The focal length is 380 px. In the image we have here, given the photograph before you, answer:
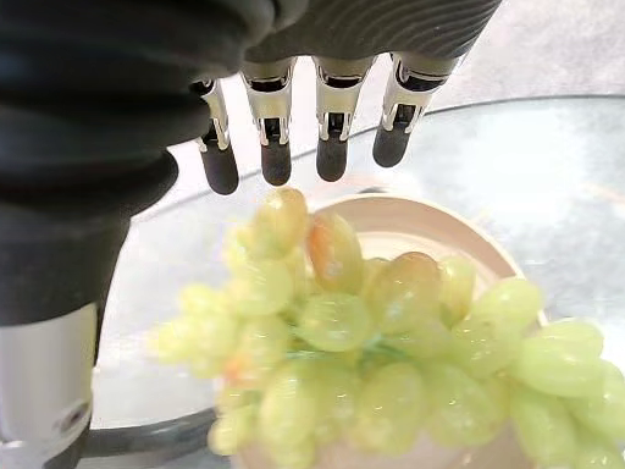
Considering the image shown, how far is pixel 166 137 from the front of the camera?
0.199 ft

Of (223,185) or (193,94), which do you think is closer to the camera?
(193,94)

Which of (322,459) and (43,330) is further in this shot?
(322,459)

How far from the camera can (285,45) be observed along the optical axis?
0.09 m

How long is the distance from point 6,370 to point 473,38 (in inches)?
4.75

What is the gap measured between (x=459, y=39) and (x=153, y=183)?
7.8 cm

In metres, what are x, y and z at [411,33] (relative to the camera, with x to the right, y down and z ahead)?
(0.022, -0.044, 0.089)

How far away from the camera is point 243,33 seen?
6.5 cm

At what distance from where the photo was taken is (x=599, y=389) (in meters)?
0.11

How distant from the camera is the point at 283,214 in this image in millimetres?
106

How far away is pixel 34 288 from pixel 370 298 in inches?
2.92

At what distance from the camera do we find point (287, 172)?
0.547 feet

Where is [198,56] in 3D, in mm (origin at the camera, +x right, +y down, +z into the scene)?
(-17, -27, 60)

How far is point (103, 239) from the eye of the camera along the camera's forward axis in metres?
0.07

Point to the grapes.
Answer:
[399, 353]

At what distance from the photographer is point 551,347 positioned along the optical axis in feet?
0.41

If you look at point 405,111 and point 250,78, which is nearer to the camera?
point 250,78

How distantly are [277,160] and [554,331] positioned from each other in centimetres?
12.0
